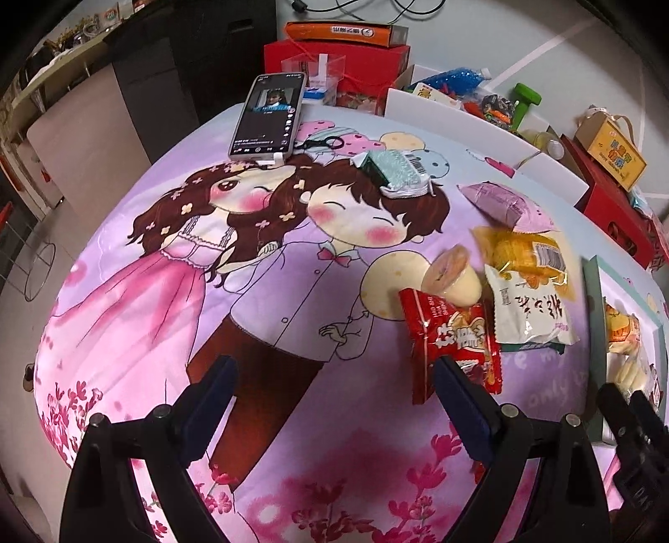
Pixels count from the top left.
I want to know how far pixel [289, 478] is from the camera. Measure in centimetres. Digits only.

13

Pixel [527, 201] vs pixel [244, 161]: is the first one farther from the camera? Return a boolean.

false

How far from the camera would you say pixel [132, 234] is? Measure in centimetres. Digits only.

21

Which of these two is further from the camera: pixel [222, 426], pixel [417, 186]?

pixel [417, 186]

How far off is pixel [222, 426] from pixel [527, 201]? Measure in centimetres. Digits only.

31

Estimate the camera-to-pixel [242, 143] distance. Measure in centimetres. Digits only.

26

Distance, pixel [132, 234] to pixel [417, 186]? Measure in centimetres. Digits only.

30

